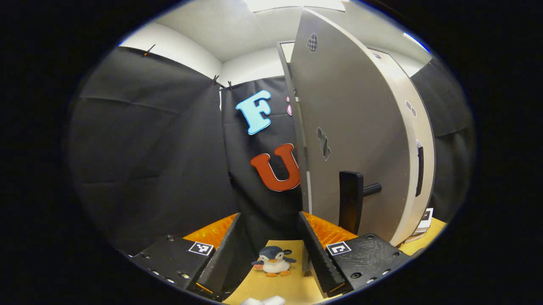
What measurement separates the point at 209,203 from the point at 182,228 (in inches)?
10.12

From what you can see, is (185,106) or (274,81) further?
(274,81)

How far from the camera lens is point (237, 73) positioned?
47.50 inches

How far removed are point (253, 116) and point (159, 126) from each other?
647 mm

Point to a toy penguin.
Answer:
[273,262]

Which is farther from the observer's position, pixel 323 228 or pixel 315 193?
pixel 315 193

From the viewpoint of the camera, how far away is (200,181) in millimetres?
662

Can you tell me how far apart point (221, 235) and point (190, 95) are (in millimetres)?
825

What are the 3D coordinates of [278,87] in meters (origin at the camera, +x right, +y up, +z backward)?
(0.032, 0.580, -0.915)

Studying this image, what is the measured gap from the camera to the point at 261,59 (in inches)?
46.04

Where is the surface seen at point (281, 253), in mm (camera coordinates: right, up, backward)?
(31, -483, -442)

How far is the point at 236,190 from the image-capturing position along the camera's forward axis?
95.9cm

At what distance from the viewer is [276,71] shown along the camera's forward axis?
3.734 feet

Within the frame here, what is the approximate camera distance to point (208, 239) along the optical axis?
0.247 feet

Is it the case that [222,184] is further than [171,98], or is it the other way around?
[222,184]

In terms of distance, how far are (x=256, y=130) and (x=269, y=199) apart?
56.1 cm

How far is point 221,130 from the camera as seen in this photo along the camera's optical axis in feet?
2.95

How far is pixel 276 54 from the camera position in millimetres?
1143
